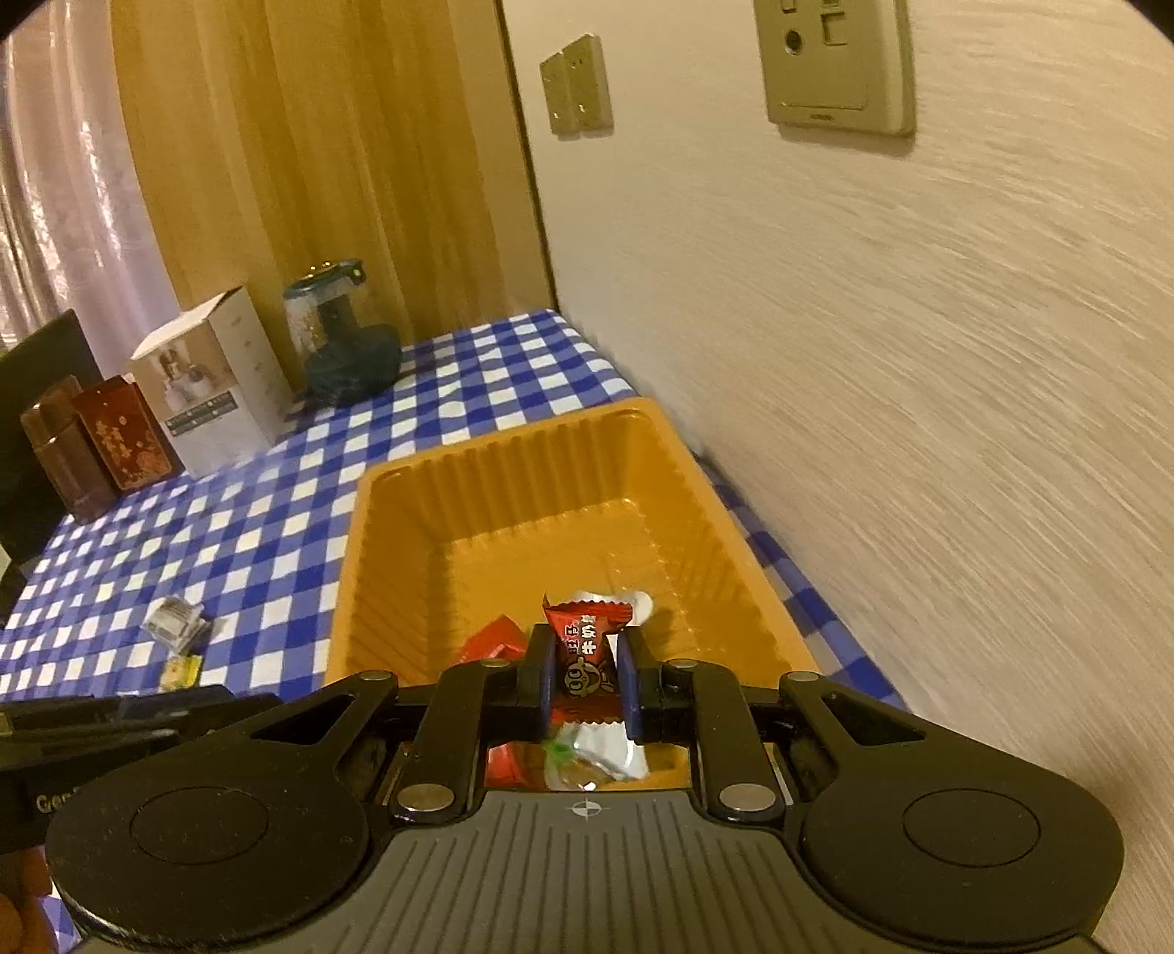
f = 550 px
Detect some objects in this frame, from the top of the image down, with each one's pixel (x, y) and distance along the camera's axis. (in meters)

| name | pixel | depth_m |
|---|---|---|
| white cardboard box | [213, 379] | 0.519 |
| yellow plastic bin | [444, 542] | 0.400 |
| white plastic packet | [581, 756] | 0.233 |

